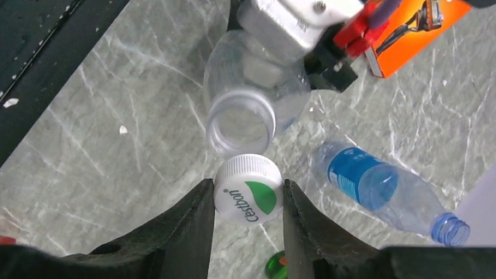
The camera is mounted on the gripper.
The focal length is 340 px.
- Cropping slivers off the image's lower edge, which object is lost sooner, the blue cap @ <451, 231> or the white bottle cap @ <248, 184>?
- The blue cap.
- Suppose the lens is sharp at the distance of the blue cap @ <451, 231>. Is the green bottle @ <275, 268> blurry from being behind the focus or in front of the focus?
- Behind the focus.
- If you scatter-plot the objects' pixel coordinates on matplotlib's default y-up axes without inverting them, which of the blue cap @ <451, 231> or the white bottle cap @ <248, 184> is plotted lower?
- The white bottle cap.
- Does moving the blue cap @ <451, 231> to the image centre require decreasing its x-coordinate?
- Yes.
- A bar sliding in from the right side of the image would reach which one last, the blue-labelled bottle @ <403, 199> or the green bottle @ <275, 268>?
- The green bottle.
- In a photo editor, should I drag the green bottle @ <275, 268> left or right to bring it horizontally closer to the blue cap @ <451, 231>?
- Right.
